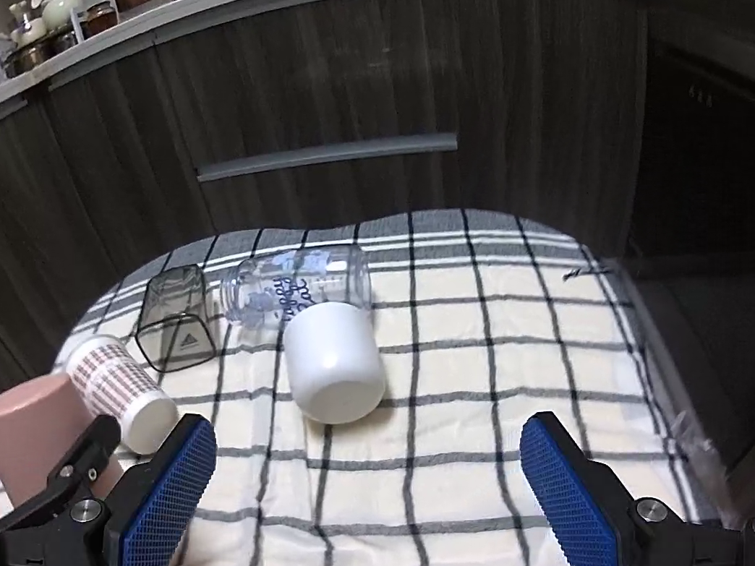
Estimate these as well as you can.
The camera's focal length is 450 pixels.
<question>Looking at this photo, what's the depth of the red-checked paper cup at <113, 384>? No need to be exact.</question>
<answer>Approximately 29 centimetres.</answer>
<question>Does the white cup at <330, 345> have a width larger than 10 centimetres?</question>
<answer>No.</answer>
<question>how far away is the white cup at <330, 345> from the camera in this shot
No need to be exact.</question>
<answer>Approximately 29 centimetres.</answer>
